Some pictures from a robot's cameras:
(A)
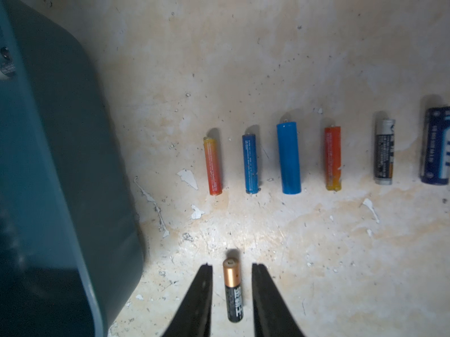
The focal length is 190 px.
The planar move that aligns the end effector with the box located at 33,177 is 179 mm to the left and 0 mm up.
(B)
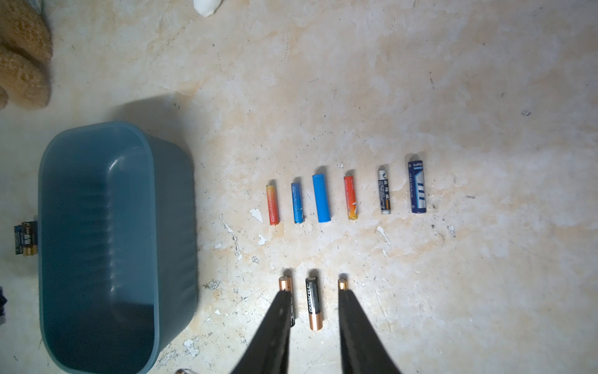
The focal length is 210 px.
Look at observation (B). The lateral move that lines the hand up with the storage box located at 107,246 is 271 mm to the left.
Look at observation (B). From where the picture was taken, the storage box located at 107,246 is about 285 mm away.
